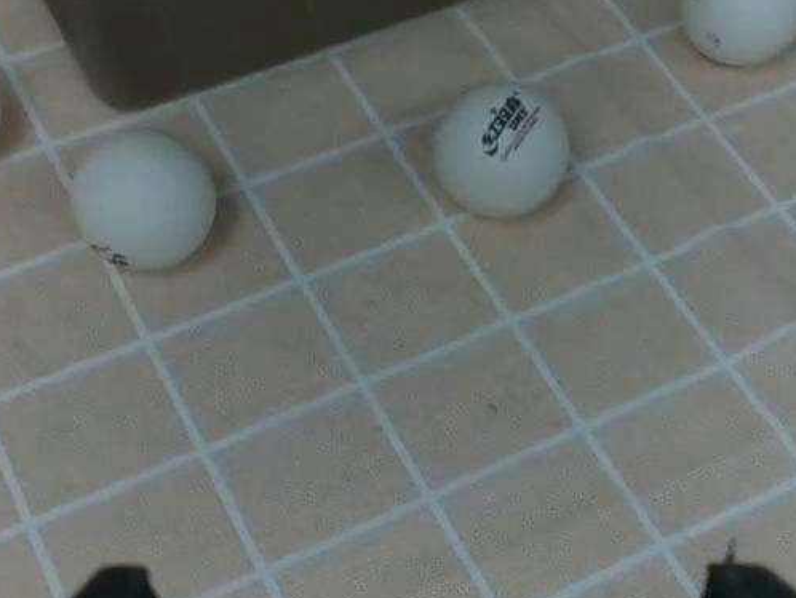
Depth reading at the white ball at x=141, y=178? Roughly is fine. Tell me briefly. The depth at the white ball at x=141, y=178 is 15 inches.
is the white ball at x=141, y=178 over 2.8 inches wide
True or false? False
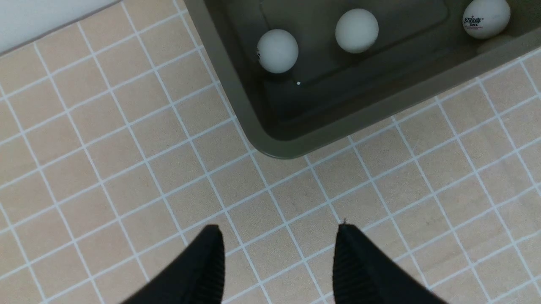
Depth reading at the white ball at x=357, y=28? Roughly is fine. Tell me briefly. The depth at the white ball at x=357, y=28 is 14 inches.
